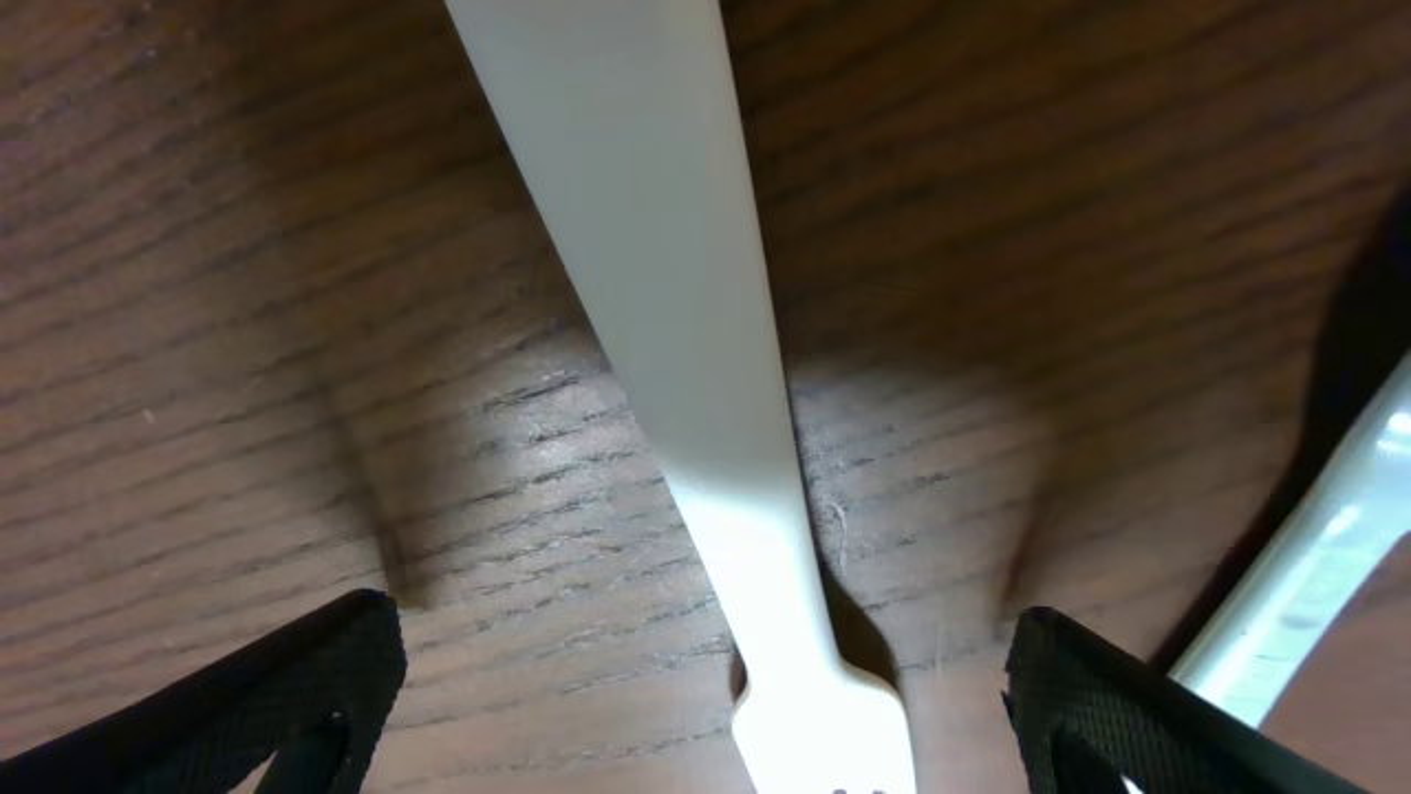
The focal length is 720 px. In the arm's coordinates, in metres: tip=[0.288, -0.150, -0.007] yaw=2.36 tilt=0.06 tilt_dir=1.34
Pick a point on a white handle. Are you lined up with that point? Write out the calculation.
White handle: at (605, 69)
Where the gripper would land: (696, 615)
Offset right in the image ≈ -0.008 m
Offset up in the image ≈ 0.071 m
Image right, in the arm's axes = (cos(yaw), sin(yaw)) = (cos(2.36), sin(2.36)) = (-0.710, 0.704)
Image up, in the arm's axes = (-sin(yaw), cos(yaw)) = (-0.704, -0.710)
Move = offset right * image right + offset up * image up = -0.008 * (-0.710, 0.704) + 0.071 * (-0.704, -0.710) = (-0.044, -0.056) m
Goal = tip + move = (0.288, -0.150) + (-0.044, -0.056) = (0.244, -0.206) m
Distance to move = sqrt((-0.044)^2 + (-0.056)^2) = 0.071 m
Lined up (within 0.02 m)? 0.071 >= 0.02, so no
